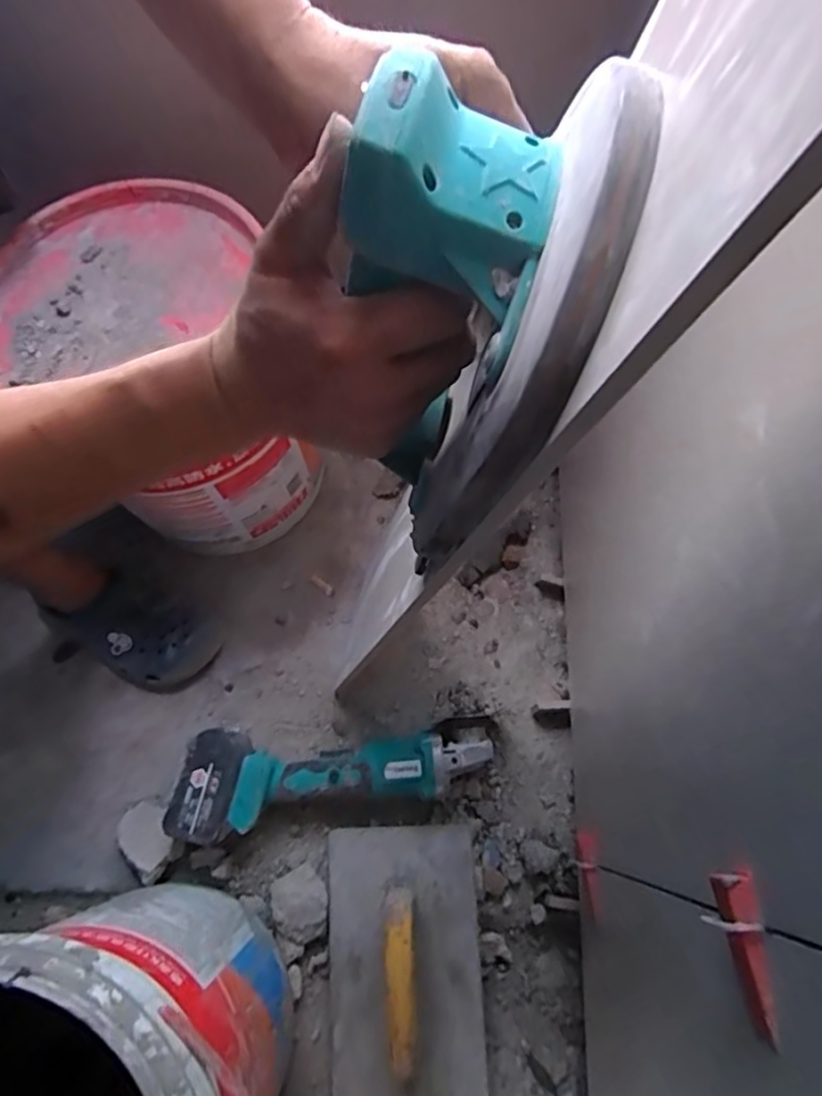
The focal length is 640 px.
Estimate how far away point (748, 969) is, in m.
0.31
